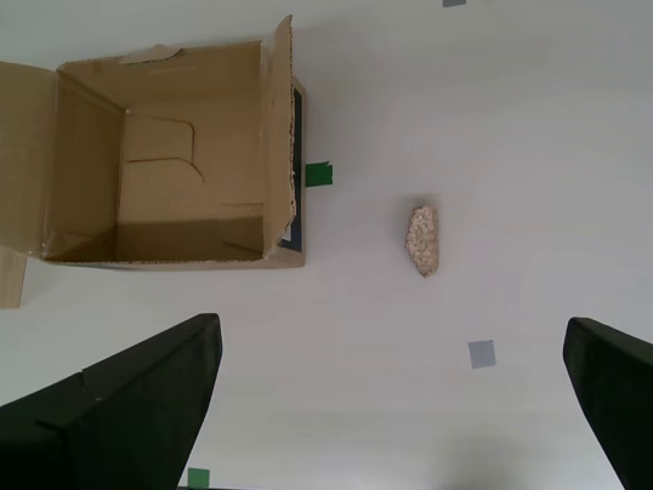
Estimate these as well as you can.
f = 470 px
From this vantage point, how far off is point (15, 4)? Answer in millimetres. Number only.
664
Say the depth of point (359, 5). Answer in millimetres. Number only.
535
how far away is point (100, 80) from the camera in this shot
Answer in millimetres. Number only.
519
